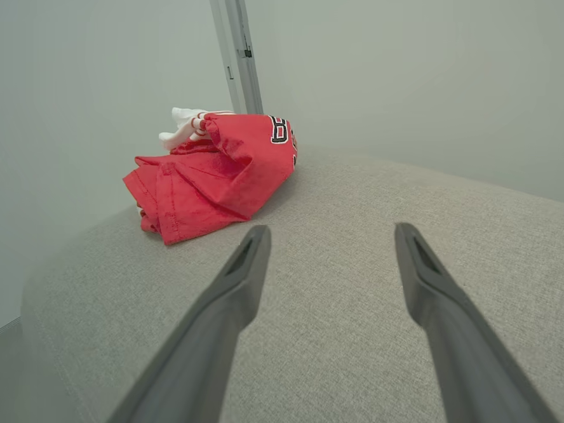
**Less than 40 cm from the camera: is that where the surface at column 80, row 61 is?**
no

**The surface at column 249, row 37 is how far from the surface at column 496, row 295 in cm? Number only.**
99.2

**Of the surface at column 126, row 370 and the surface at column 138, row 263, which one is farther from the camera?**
surface at column 138, row 263

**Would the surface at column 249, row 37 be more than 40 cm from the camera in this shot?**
yes

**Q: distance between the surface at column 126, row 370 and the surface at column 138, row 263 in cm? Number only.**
12.7

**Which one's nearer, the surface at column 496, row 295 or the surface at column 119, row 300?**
surface at column 496, row 295

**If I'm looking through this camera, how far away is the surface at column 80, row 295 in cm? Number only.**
35.3

